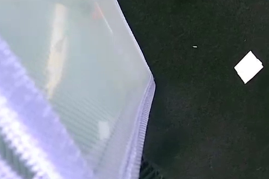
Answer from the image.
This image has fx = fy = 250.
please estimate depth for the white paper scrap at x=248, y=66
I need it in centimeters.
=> Looks like 25.1 centimeters.
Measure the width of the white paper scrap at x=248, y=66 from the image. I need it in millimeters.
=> 25 millimeters
